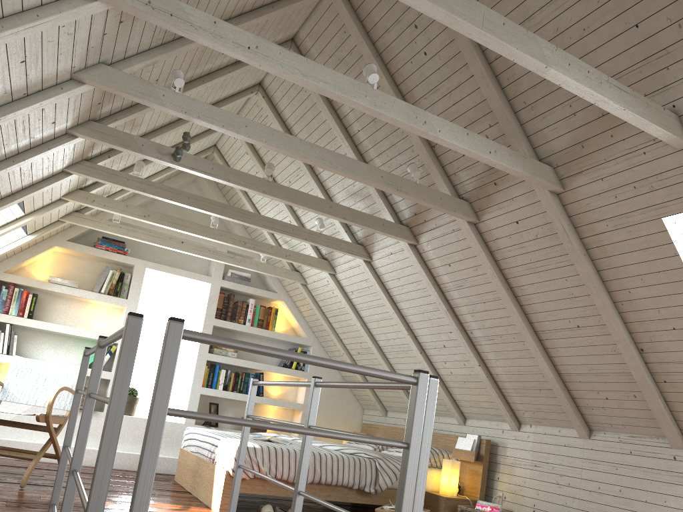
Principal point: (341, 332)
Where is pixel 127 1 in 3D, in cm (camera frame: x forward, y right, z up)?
(189, -69, 107)

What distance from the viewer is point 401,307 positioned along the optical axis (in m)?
4.43

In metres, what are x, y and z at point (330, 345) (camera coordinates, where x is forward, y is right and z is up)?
(5.85, -0.11, -0.13)

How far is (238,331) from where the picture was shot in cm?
566

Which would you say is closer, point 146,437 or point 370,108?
point 146,437

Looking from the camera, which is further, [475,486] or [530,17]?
[475,486]

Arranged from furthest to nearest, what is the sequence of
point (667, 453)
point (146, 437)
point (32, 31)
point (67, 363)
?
1. point (67, 363)
2. point (667, 453)
3. point (32, 31)
4. point (146, 437)

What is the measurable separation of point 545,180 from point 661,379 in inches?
47.0

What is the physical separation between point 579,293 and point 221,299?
3.51 m

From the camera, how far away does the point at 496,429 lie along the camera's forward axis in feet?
14.3

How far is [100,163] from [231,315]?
2.27 m

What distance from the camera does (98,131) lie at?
2.96m

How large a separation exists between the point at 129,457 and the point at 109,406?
162 inches

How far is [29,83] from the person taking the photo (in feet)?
7.36

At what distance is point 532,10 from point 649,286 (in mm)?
1308

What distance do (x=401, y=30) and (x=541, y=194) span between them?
1.07 m

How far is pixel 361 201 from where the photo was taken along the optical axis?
4004mm

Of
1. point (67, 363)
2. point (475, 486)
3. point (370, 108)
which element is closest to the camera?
point (370, 108)

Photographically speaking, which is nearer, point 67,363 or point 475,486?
point 475,486

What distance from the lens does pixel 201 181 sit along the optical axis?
565 cm

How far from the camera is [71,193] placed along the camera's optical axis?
13.1 feet

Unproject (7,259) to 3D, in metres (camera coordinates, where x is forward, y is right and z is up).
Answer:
(4.79, -2.73, 0.60)

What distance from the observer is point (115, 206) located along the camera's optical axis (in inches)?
162
